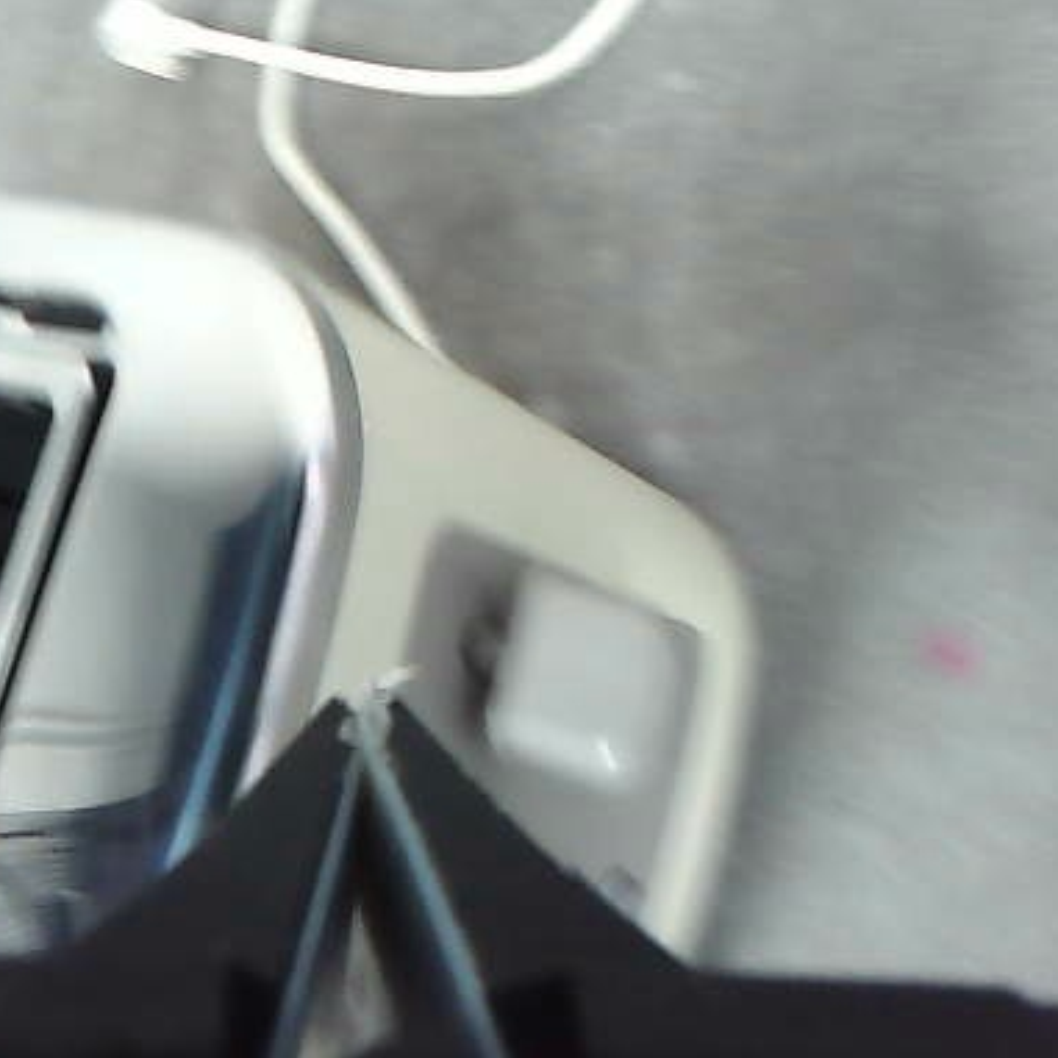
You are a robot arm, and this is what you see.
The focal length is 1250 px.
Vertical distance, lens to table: 30.1 cm
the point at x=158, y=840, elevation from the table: 17.8 cm
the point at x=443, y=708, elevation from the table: 14.1 cm
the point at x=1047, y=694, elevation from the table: 0.0 cm
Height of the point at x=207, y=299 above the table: 17.9 cm
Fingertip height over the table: 19.1 cm
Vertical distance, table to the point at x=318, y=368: 17.5 cm
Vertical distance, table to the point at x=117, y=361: 17.9 cm
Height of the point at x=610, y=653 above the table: 12.9 cm
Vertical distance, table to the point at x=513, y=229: 0.0 cm
